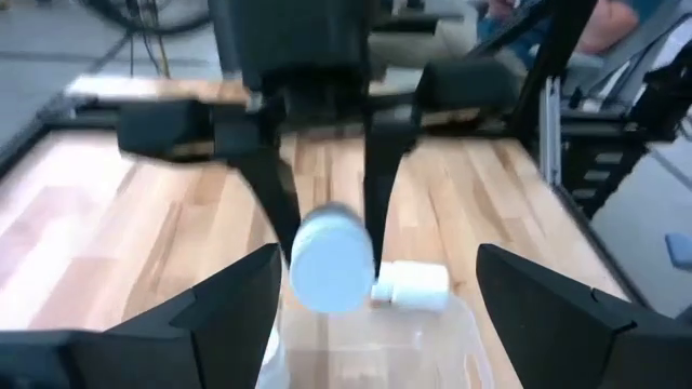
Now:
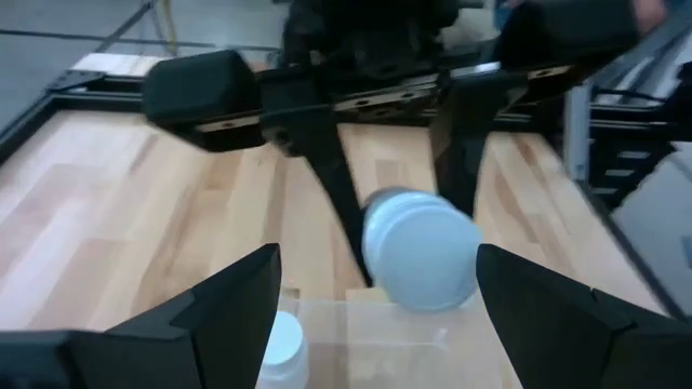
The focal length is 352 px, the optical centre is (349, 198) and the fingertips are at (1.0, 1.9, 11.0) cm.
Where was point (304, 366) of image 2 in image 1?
[282, 369]
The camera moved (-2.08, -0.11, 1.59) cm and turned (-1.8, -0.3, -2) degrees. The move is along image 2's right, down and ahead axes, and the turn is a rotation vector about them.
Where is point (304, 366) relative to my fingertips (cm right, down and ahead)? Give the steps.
In image 1: (282, 369)
Lens distortion: small
With the camera's turn undone = (282, 369) rotated by (1.8, 0.3, 2) degrees = (279, 353)
Disparity in x = 279 - 304 = -25 px
Pixels from centre = 279 - 349 = -70 px
Depth = (focal length * move right - pixels from centre * move ahead) / disparity = (352 * (-2.08) - (-70) * 1.59) / (-25) = (-732.16 - (-111.3)) / (-25) = -620.86 / (-25) = 24.8 cm
Right of the camera ~ -3.2 cm
Down from the camera ~ 12.0 cm
From the fingertips = (right, down, depth) - fingertips = (-3.2, 12.0, 24.8) - (1.0, 1.9, 11.0) = (-4.2, 10.1, 13.8) cm
Between the fingers? no
